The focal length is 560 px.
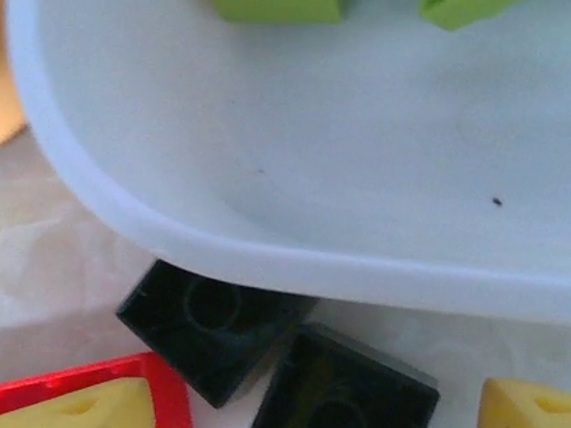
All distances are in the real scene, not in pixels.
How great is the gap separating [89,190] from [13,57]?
0.03 meters

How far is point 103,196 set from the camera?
0.08 meters

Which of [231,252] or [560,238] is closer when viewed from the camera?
[231,252]

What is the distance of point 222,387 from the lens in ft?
0.38

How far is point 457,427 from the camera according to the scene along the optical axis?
125 mm

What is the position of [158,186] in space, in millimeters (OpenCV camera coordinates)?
(-21, -5, 93)

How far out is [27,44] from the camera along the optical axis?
0.09 metres

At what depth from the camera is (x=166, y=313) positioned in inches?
4.80

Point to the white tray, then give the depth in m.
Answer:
[287, 135], 0.142 m

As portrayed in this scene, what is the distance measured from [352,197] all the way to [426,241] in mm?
21

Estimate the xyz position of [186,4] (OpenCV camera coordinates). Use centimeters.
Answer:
(-2.4, -5.1, 13.4)

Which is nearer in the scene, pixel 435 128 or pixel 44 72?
pixel 44 72

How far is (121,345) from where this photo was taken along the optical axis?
0.15m

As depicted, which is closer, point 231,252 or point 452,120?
point 231,252

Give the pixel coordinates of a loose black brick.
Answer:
[335,410]

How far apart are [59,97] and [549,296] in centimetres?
7.6

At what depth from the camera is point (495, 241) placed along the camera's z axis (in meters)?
0.13

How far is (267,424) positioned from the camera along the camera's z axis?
11.2cm
